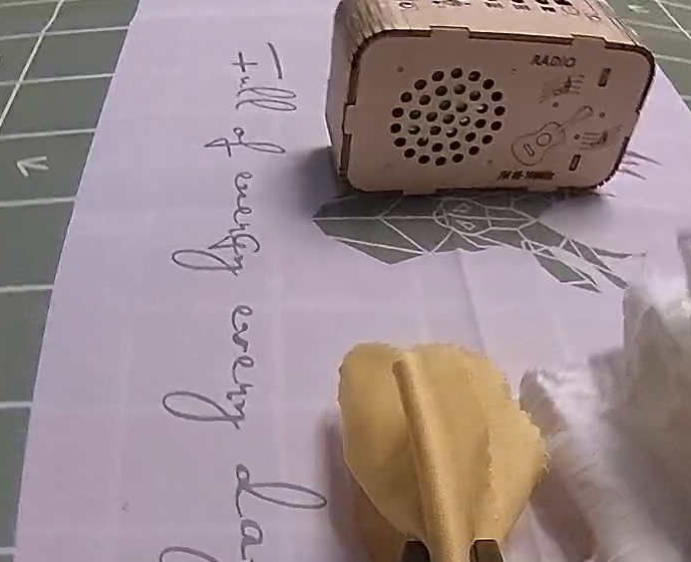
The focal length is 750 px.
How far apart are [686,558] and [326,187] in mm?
189

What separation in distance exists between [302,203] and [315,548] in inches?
5.33

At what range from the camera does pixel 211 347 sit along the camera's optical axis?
0.23 metres

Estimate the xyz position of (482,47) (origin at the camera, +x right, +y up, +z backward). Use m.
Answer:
(0.044, 0.079, -0.242)

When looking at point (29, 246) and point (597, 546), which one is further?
point (29, 246)

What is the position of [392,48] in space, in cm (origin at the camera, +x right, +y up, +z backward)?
(1.4, 7.6, -23.7)

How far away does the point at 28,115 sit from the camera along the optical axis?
0.31 metres

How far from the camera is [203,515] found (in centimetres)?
18.9

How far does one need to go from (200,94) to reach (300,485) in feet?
0.65

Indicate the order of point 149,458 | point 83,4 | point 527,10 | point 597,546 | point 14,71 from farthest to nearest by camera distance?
point 83,4 → point 14,71 → point 527,10 → point 149,458 → point 597,546

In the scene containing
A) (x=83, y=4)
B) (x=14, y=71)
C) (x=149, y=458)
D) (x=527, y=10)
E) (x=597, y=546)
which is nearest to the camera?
(x=597, y=546)

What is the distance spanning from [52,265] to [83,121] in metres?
0.09

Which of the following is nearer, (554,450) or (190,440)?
(554,450)

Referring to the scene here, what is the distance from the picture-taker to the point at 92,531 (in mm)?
183

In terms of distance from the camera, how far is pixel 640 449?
167mm

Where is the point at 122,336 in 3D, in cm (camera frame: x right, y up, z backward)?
(-7.1, -1.6, -22.9)

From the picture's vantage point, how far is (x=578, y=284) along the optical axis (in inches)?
10.19

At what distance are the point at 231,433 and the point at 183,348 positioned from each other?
34mm

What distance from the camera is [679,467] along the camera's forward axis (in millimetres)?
157

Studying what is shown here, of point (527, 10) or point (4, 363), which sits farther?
point (527, 10)

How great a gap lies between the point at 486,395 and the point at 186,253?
0.441ft

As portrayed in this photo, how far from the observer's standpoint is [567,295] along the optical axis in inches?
10.04

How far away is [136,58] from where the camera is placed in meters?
0.35
